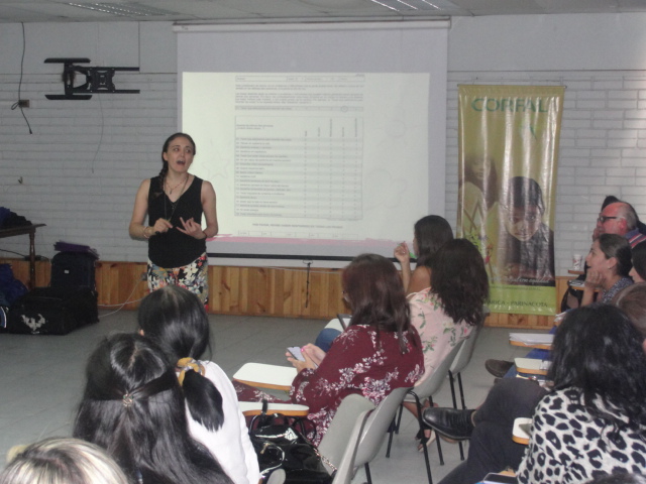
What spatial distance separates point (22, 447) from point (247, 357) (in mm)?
4769

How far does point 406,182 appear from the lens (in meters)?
6.86

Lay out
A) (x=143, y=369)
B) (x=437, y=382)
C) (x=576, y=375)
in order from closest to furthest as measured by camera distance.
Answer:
(x=143, y=369) → (x=576, y=375) → (x=437, y=382)

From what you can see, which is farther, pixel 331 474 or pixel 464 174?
pixel 464 174

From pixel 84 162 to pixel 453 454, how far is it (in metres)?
5.11

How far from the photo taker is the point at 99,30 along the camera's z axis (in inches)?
290

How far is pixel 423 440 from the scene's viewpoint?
340cm

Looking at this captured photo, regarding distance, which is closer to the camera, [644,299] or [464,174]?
[644,299]

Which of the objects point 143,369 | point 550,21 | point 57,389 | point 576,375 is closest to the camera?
point 143,369

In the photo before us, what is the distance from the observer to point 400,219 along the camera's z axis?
6891 millimetres

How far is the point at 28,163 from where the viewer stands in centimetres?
766

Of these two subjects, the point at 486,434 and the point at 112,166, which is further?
the point at 112,166

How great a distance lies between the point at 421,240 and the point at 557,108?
3.19 m

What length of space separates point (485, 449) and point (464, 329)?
40.7 inches

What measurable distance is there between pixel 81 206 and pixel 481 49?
13.7 feet

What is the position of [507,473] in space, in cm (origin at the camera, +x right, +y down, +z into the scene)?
(54, 68, 222)

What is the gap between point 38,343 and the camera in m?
6.32

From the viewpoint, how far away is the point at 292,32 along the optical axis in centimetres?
692

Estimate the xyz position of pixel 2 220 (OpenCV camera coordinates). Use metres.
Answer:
(-3.00, -0.20, 7.06)

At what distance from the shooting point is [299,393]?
9.22 feet

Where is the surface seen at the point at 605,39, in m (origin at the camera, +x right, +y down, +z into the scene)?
(2.46, -1.77, 6.60)

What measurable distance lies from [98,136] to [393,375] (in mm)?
5531

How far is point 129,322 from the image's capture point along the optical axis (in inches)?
279
